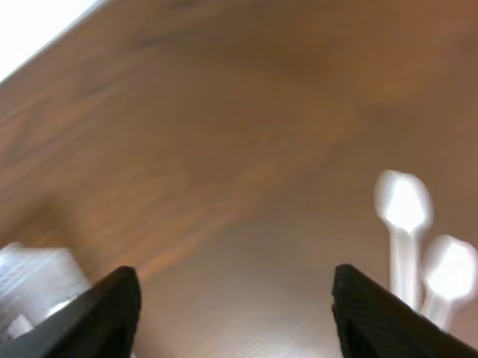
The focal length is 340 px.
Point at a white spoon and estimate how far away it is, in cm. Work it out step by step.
Location: (403, 203)
Opposite edges: (399, 172), (418, 306)
Span in pixels = sqrt((418 - 399)**2 + (306 - 172)**2) = 135 px
Real span ~ 14.6 cm
Depth = focal length * real span / span in pixels = 340 * 14.6 / 135 = 36.8 cm
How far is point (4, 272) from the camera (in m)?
0.366
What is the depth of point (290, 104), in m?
0.410
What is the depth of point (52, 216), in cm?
43.9
